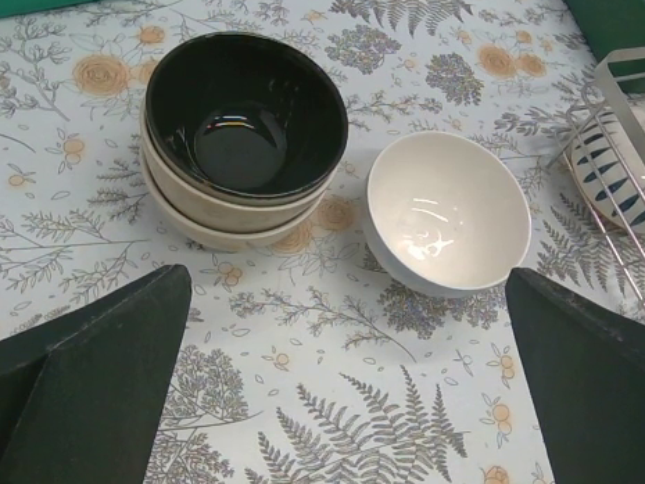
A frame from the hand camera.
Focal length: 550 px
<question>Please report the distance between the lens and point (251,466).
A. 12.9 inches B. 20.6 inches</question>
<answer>A. 12.9 inches</answer>
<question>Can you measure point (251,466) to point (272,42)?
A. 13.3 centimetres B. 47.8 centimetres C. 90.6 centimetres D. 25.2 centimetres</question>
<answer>D. 25.2 centimetres</answer>
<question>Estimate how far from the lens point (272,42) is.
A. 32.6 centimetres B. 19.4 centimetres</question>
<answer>A. 32.6 centimetres</answer>
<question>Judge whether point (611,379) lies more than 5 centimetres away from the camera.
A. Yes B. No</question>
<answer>A. Yes</answer>
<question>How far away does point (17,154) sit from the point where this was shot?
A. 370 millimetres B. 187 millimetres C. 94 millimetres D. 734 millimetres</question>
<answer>A. 370 millimetres</answer>
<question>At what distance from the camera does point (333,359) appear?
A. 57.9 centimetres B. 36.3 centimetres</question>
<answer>B. 36.3 centimetres</answer>
